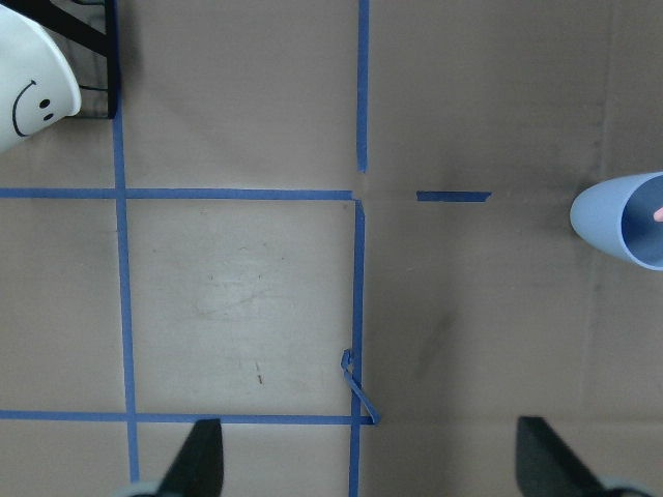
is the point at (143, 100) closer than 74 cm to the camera Yes
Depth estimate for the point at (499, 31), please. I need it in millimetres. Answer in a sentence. The point at (499, 31) sits 456 mm from the camera.
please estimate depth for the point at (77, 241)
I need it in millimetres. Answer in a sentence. The point at (77, 241) appears at a camera distance of 488 mm.
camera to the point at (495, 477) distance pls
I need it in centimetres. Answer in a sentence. Looking through the camera, the point at (495, 477) is about 52.1 cm away.
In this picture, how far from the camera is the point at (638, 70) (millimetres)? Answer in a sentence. The range from the camera to the point at (638, 70) is 460 mm.
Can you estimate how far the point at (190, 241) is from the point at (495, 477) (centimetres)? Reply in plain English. Straight-line distance, the point at (495, 477) to the point at (190, 241): 41.4 cm.
